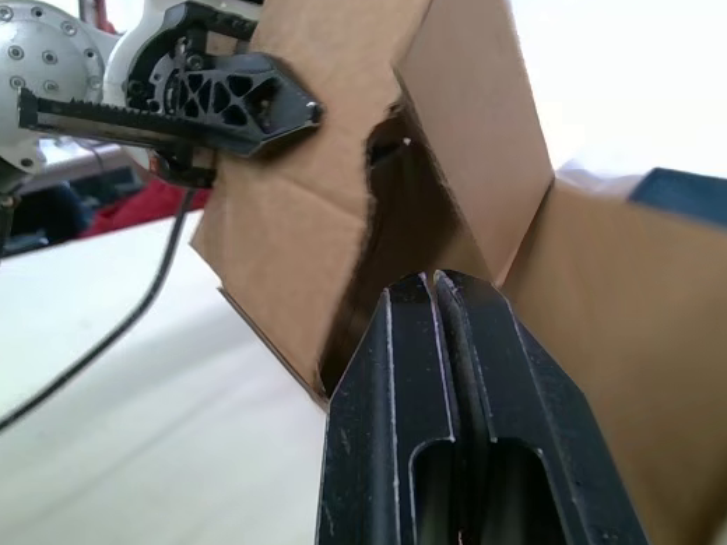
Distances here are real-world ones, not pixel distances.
What's the as-the-crow-flies distance from point x=313, y=201 to point x=346, y=301?
Answer: 1.1 inches.
What's the as-the-crow-flies distance from point x=67, y=115 to point x=11, y=23?
Answer: 3.9 inches.
What's the as-the-crow-flies distance from point x=35, y=120 to point x=62, y=127?
Answer: 0.3 inches.
